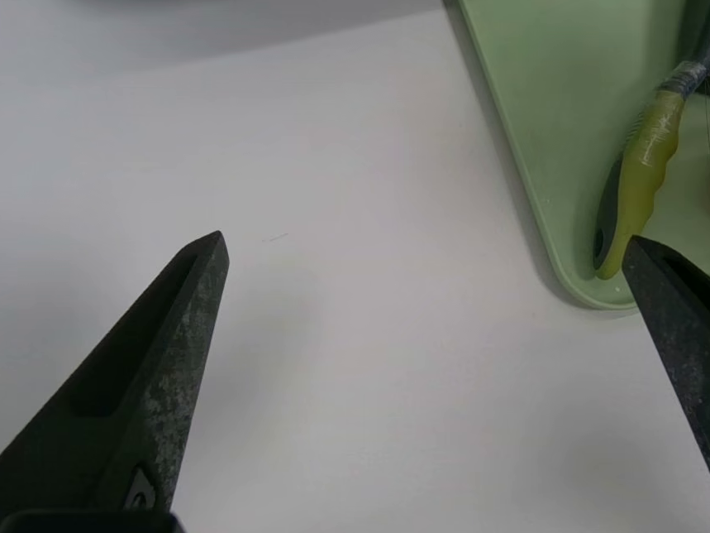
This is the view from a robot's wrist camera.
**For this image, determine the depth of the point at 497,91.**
32.6 cm.

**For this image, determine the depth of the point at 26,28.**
35.6 cm.

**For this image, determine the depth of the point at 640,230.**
28.5 cm.

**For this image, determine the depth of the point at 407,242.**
31.1 cm.

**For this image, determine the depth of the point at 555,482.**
27.4 cm.

